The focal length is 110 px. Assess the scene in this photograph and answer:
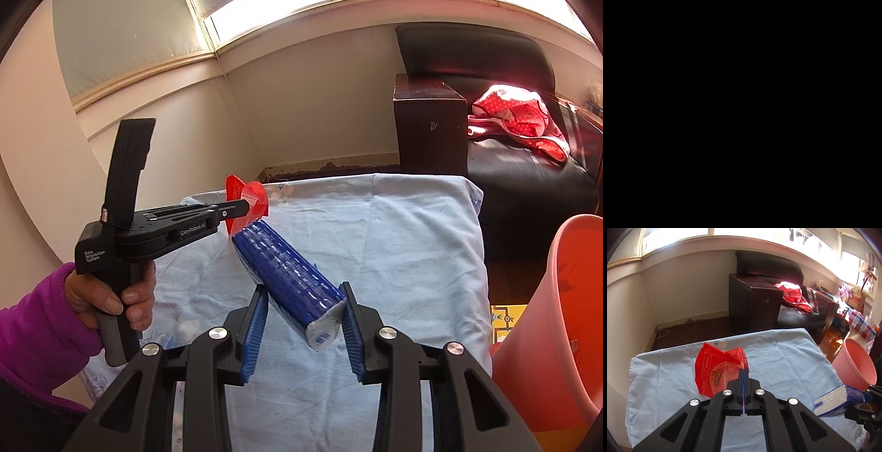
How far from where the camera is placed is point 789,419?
2.13 inches

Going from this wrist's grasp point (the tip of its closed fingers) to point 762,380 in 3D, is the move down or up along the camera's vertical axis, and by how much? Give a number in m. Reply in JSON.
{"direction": "down", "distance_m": 0.033}

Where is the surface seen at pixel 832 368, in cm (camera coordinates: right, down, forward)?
(23.1, 6.0, 19.7)

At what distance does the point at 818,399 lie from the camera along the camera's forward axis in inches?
6.13

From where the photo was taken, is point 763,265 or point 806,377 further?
point 763,265

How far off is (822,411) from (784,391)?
0.10 meters

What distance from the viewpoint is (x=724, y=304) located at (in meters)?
1.19

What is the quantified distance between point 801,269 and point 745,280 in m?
0.88

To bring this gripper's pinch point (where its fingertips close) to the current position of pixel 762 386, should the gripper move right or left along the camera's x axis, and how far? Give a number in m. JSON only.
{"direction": "right", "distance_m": 0.034}

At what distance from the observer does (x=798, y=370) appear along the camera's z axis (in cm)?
21.0

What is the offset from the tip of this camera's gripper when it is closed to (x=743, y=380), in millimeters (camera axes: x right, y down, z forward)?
(0, -1, -31)

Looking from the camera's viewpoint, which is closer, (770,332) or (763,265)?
(770,332)

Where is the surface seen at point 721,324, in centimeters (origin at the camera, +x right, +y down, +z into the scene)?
(-25.0, -23.1, 116.8)

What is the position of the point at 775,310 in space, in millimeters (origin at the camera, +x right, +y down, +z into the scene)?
(173, -188, 539)

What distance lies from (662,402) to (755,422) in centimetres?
17.3

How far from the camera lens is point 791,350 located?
25.0cm

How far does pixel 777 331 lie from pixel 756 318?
29.0 cm

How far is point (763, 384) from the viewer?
186 millimetres

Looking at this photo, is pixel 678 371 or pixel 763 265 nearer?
pixel 678 371

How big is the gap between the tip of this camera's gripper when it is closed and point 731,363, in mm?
21

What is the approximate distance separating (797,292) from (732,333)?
74.5 centimetres

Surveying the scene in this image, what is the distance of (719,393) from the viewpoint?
0.248 feet

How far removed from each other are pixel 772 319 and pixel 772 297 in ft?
0.44

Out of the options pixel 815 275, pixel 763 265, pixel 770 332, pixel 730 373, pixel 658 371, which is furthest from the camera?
pixel 815 275

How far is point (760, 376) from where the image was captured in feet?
0.65

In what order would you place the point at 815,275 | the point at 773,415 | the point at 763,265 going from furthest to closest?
1. the point at 815,275
2. the point at 763,265
3. the point at 773,415

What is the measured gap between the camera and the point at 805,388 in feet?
0.58
